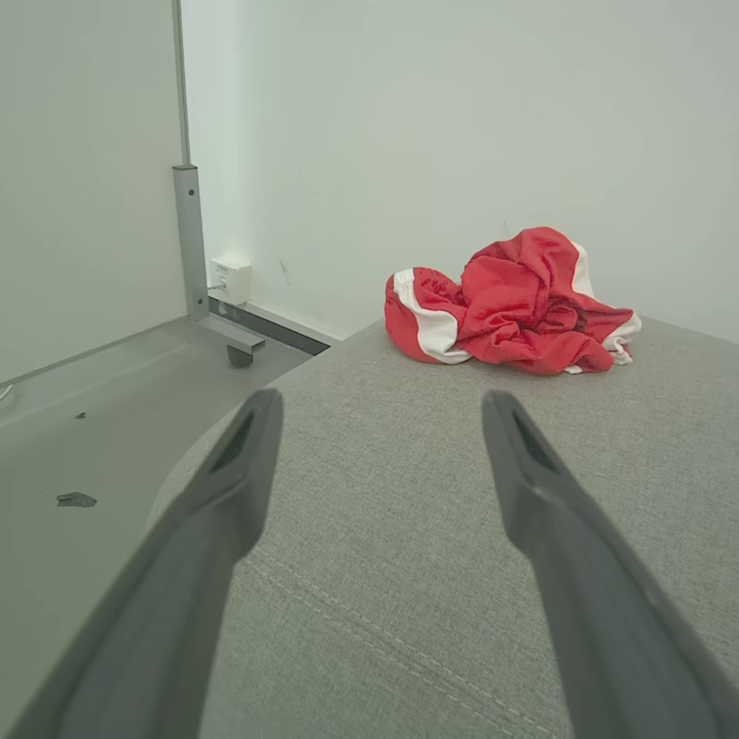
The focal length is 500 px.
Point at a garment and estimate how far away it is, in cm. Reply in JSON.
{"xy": [512, 304], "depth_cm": 40.2}
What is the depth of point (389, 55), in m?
0.769
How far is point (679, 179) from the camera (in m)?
0.631
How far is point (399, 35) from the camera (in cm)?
75.0
